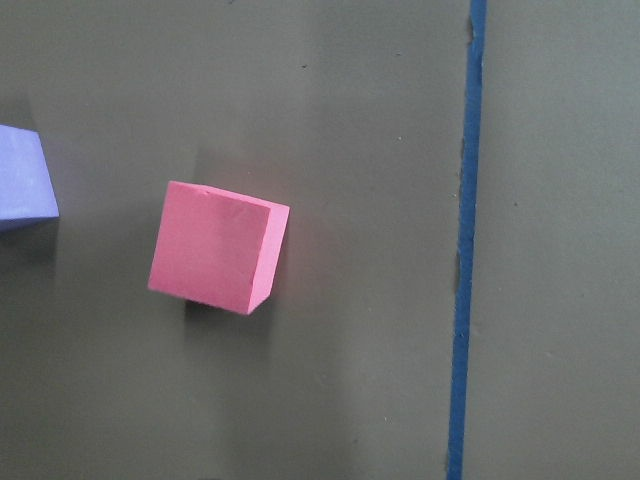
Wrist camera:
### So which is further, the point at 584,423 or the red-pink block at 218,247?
The point at 584,423 is deeper.

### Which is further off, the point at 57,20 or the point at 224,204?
The point at 57,20 is further.

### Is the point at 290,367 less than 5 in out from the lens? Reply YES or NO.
NO

